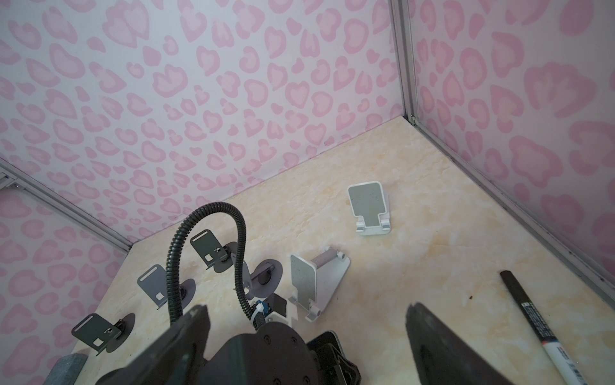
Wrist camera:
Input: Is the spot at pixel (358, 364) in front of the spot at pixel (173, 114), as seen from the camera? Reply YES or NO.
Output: YES
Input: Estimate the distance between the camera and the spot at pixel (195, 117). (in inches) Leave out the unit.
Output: 25.5
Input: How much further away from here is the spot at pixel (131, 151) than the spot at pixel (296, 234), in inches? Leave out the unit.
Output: 6.2
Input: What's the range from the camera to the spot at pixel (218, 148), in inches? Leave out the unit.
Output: 28.0
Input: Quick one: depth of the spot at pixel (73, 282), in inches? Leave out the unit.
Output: 28.8
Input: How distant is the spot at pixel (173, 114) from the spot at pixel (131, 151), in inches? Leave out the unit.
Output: 7.8
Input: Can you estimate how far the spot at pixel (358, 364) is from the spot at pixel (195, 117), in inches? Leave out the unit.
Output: 27.3
